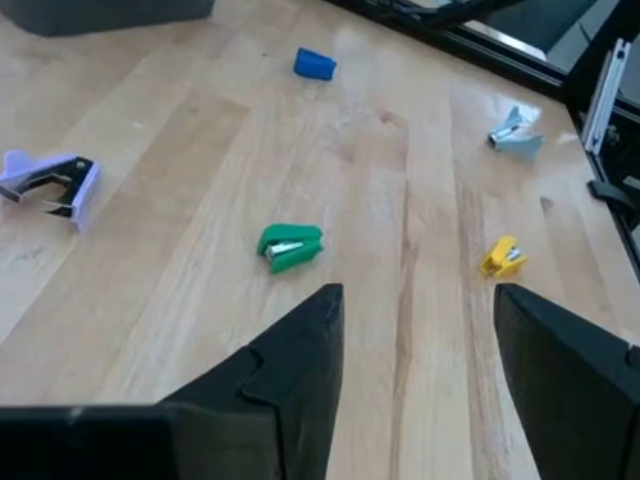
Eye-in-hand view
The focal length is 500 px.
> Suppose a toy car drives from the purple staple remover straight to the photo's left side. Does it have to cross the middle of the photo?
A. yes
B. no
B
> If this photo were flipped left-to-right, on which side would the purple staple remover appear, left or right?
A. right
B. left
A
